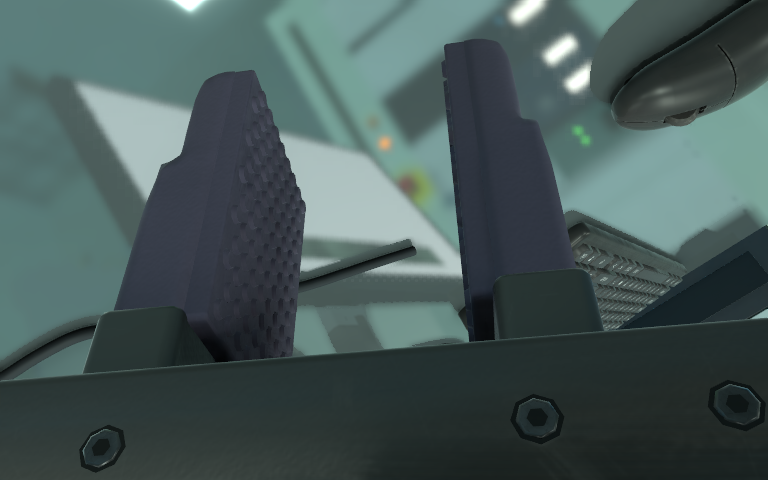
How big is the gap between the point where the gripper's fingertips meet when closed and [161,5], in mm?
96

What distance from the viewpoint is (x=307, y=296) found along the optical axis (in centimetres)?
40.4

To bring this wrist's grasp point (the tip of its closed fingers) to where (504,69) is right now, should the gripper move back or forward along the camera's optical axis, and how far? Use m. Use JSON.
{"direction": "back", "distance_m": 0.024}

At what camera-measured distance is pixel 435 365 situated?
67mm

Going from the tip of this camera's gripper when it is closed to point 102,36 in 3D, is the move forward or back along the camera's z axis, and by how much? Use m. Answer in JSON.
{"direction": "forward", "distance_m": 0.059}

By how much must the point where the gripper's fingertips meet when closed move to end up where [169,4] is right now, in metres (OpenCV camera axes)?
(-0.058, -0.047, 0.060)

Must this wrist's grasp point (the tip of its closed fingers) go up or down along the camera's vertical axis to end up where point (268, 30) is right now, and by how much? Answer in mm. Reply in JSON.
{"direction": "up", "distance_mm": 48}

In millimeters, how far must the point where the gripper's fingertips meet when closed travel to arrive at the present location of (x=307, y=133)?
145

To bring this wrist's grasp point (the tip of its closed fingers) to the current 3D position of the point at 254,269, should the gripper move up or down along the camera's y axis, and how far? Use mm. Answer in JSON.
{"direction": "down", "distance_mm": 25}

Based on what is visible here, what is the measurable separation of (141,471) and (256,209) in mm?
52

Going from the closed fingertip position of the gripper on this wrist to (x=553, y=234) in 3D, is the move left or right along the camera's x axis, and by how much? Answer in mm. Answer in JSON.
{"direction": "right", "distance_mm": 25}

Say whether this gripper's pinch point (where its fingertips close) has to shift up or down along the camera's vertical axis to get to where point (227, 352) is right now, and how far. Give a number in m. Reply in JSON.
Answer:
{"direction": "down", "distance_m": 0.036}

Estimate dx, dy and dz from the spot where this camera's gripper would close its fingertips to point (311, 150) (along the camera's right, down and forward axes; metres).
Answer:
(-0.027, -0.017, 0.151)

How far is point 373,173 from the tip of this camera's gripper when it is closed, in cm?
19.1

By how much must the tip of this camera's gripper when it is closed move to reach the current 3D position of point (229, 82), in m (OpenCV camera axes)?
(-0.023, -0.007, -0.016)

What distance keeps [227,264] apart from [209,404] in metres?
0.028

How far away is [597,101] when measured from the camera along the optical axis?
36.9cm

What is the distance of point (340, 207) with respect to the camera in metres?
0.333

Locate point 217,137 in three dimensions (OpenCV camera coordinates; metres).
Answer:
(-0.026, -0.016, 0.105)

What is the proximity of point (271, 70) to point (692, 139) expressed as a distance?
0.377 meters
